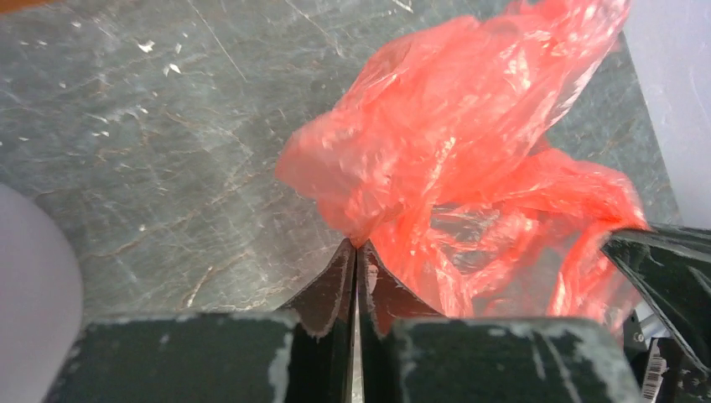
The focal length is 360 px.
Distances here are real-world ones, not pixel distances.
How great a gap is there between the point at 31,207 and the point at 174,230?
89 mm

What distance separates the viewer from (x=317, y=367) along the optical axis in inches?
1.87

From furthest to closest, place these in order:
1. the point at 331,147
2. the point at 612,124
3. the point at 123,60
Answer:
the point at 612,124, the point at 123,60, the point at 331,147

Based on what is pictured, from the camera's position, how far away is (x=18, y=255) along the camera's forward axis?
9.29 inches

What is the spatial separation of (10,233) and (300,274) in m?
0.20

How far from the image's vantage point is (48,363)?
0.768ft

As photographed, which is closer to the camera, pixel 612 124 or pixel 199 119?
pixel 199 119

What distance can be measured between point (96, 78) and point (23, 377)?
20.7 cm

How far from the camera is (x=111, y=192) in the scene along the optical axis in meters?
0.26

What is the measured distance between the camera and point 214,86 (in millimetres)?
296

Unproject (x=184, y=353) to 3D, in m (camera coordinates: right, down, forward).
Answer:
(-0.015, 0.013, 0.031)

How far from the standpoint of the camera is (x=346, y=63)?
0.34 metres

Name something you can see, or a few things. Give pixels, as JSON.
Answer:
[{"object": "trash bag", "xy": [457, 147]}]

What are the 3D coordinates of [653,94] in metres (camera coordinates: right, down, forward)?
(0.423, -0.157, 0.519)

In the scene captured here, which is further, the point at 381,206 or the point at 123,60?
the point at 123,60

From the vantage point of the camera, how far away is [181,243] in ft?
0.89

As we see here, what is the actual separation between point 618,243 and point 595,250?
12mm

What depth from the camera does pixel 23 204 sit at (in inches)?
9.44
